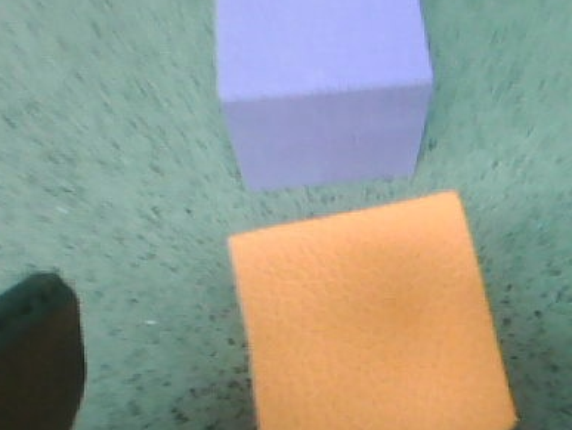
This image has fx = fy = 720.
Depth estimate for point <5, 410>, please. 8.9 centimeters
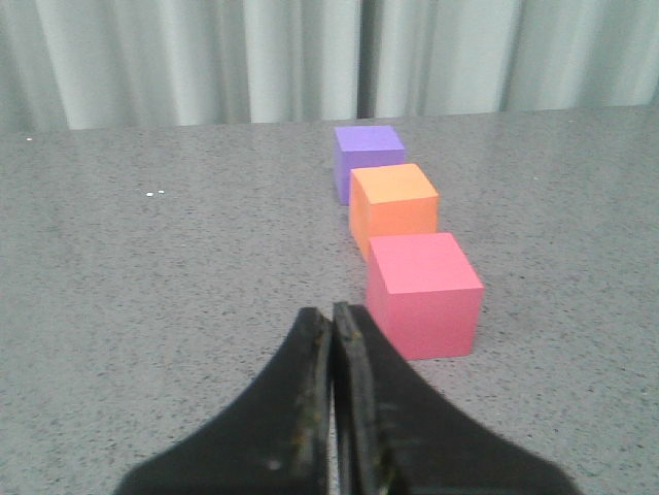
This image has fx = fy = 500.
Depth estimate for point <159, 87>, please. 66.7 centimeters
